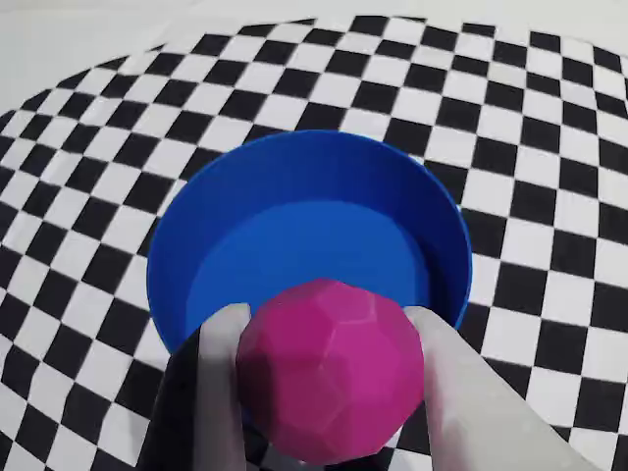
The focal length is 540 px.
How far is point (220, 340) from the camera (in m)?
0.101
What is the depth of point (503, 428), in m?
0.072
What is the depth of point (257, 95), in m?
0.253
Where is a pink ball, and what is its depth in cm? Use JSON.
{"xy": [330, 358], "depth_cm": 8.3}
